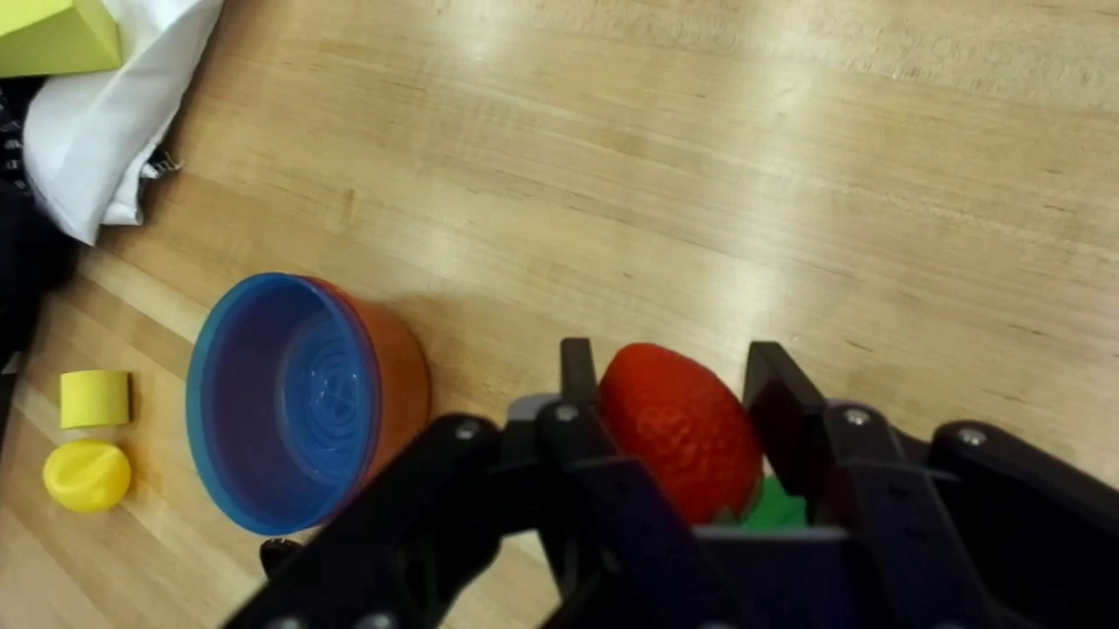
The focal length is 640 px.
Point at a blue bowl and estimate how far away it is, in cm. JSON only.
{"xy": [261, 403], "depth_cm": 34.2}
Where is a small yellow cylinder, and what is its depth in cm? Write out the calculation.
Pixel: (94, 398)
Edges: (94, 369), (96, 428)
Span in the image = √((96 − 94)² + (428 − 369)²) = 59 px
Actual span ≈ 3.8 cm
Depth = focal length × actual span / span in the image = 640 × 3.8 / 59 = 41.2 cm
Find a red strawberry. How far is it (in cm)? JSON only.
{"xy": [676, 425], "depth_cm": 14.5}
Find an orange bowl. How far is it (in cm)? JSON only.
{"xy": [406, 389], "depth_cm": 29.9}
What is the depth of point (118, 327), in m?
0.461
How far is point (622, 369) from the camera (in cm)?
16.3
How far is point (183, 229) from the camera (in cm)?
43.2
